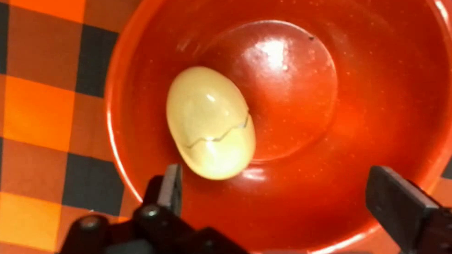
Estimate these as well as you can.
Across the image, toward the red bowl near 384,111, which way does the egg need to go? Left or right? Right
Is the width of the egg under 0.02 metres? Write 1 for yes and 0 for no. 0
